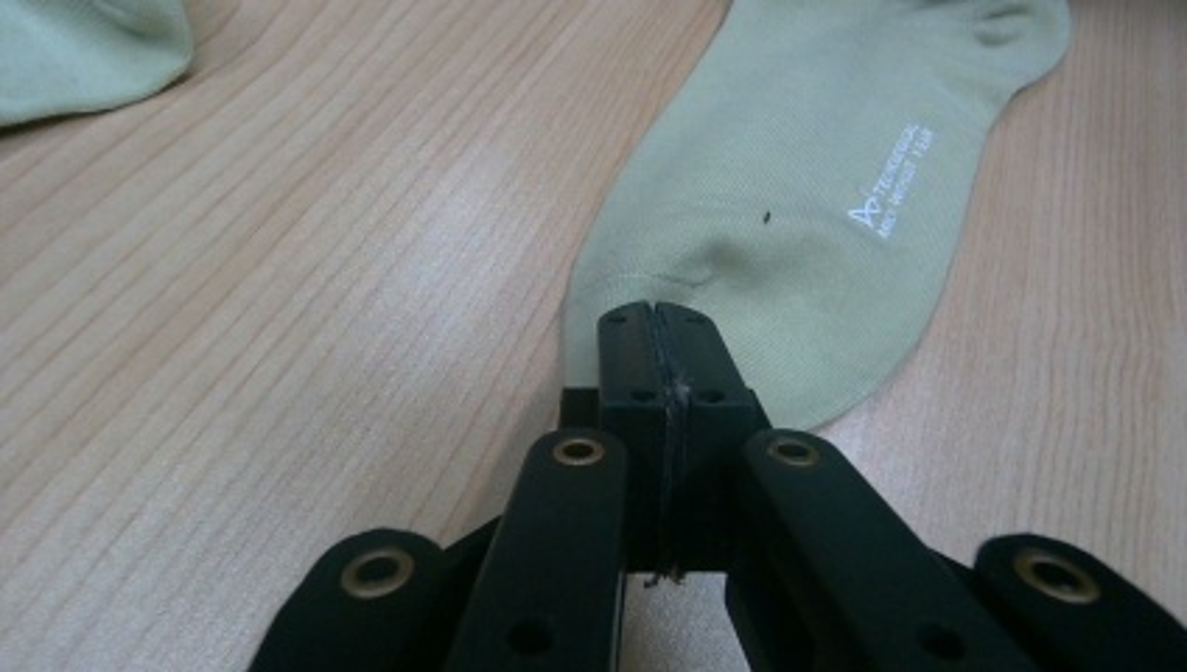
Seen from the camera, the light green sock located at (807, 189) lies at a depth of 13.5 cm.
